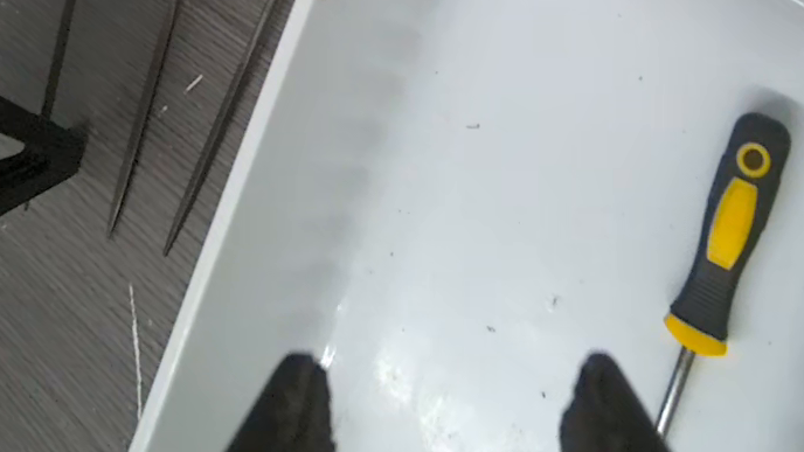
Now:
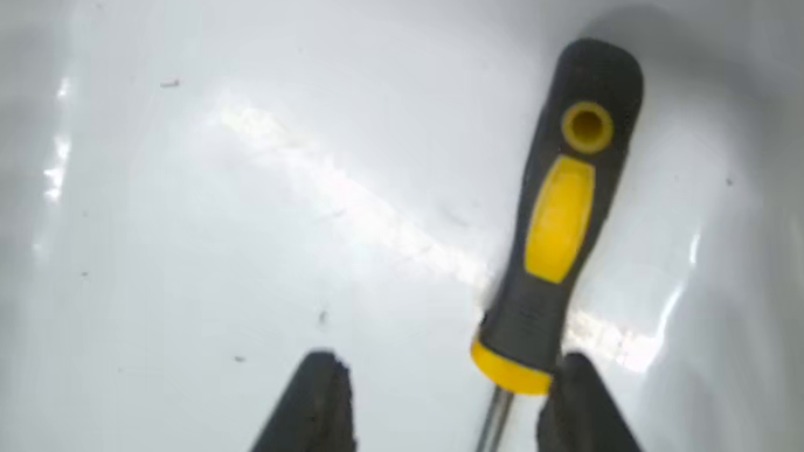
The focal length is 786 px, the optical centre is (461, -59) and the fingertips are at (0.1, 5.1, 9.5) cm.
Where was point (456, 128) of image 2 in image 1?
[654, 175]
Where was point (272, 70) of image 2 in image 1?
[536, 124]
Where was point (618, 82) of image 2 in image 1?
[775, 134]
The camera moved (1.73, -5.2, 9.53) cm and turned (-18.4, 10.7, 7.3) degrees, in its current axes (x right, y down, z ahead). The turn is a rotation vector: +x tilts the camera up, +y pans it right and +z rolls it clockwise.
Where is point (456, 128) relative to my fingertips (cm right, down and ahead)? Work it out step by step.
Match in image 1: (654, 175)
Lens distortion: small
Without the rotation = (654, 175) rotated by (18.4, -10.7, -7.3) degrees = (509, -102)
Shift in y = -102 - 128 = -230 px
Pixels from centre = -102 - (-59) = -43 px
Depth = (focal length * move down - pixels from centre * move ahead) / shift = (786 * (-5.2) - (-43) * 9.53) / (-230) = (-4087.2 - (-409.79)) / (-230) = -3677.41 / (-230) = 16.0 cm
Right of the camera ~ -0.1 cm
Down from the camera ~ 3.6 cm
Offset = (right, down, depth) - fingertips = (-0.1, 3.6, 16.0) - (0.1, 5.1, 9.5) = (-0.2, -1.5, 6.5) cm
Is that point where the fingertips would close? no
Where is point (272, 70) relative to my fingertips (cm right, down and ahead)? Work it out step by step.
Match in image 1: (536, 124)
Lens distortion: small
Without the rotation = (536, 124) rotated by (18.4, -10.7, -7.3) degrees = (394, -133)
Shift in y = -133 - 70 = -203 px
Pixels from centre = -133 - (-59) = -74 px
Depth = (focal length * move down - pixels from centre * move ahead) / shift = (786 * (-5.2) - (-74) * 9.53) / (-203) = (-4087.2 - (-705.22)) / (-203) = -3381.98 / (-203) = 16.7 cm
Right of the camera = (x - centre x) * depth / focal length = (272 - 461) * 16.7 / 786 = -4.0 cm
Down from the camera = (y - centre y) * depth / focal length = (70 - (-59)) * 16.7 / 786 = 2.7 cm
Offset = (right, down, depth) - fingertips = (-4.0, 2.7, 16.7) - (0.1, 5.1, 9.5) = (-4.1, -2.4, 7.2) cm
Is that point where the fingertips would close? no
